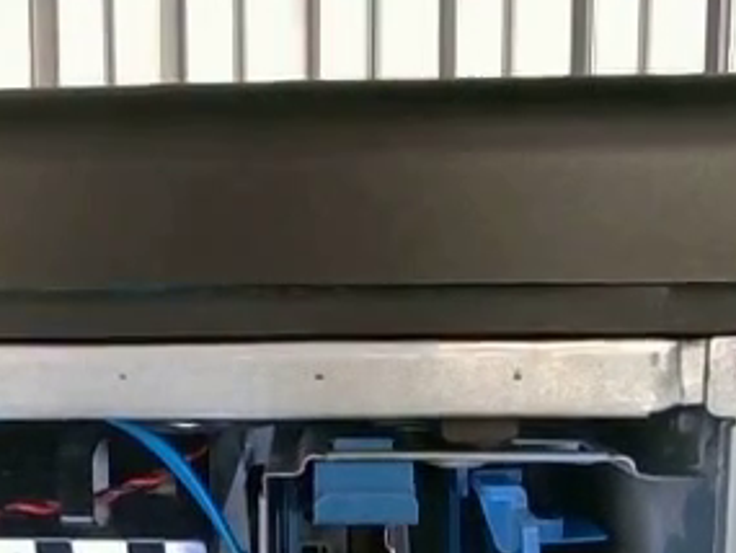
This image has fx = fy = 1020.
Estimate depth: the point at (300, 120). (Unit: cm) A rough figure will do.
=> Approximately 15 centimeters.
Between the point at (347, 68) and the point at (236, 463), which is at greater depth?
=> The point at (347, 68).
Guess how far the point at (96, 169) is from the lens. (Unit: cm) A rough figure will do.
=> Approximately 14 centimeters.
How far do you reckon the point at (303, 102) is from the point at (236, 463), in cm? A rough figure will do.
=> Approximately 9 centimeters.
